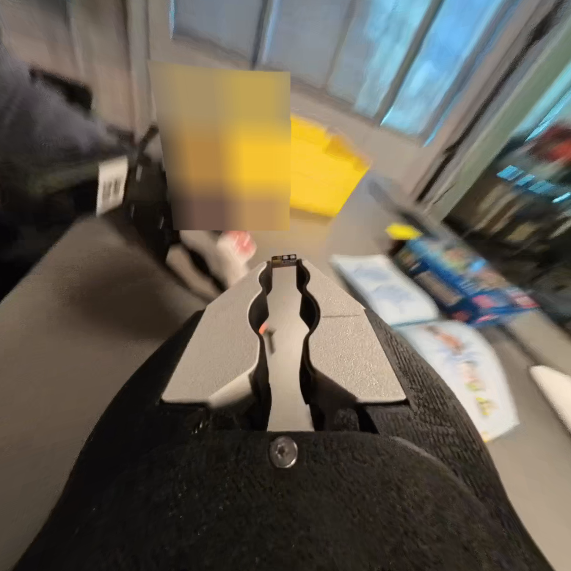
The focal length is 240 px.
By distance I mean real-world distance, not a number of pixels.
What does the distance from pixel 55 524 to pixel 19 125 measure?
1.325ft

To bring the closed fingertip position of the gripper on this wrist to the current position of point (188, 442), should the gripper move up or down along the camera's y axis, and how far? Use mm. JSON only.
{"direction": "down", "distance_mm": 47}

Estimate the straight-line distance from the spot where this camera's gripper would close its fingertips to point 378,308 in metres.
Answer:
0.175

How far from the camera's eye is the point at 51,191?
0.152 meters

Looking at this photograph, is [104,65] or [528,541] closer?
[528,541]

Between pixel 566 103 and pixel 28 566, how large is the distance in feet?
16.825

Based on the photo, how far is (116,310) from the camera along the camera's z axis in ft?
0.643

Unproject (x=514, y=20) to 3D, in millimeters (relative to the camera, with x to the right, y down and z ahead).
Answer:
(2217, -2565, 2318)

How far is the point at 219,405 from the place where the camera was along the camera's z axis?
6.4 centimetres

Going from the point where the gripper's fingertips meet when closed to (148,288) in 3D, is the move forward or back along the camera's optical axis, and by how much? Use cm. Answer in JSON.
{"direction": "forward", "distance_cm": 6.8}

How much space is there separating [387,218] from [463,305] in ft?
1.060

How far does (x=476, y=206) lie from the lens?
316.0 cm

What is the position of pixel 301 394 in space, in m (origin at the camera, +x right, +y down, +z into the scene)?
(0.013, 0.087, 0.192)

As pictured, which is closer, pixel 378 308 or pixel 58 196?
pixel 58 196

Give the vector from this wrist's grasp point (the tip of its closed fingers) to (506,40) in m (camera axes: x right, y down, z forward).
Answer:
(2.225, -2.457, 2.261)

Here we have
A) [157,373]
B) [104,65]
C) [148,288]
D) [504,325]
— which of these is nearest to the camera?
[157,373]

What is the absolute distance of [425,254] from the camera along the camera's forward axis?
0.377 meters

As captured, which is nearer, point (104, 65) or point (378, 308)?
point (378, 308)

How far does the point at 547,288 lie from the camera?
9.590ft

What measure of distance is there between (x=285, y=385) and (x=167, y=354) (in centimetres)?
13.8

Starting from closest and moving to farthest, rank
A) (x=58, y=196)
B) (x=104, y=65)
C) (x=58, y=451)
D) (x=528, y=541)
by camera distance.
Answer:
(x=528, y=541)
(x=58, y=451)
(x=58, y=196)
(x=104, y=65)

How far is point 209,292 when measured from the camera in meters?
0.217

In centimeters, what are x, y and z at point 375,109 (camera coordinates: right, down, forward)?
(102.7, -200.5, 272.6)

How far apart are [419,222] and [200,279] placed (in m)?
0.637

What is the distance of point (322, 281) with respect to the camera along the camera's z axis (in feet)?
0.372

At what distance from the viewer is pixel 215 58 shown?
2199 mm

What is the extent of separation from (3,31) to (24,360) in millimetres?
3284
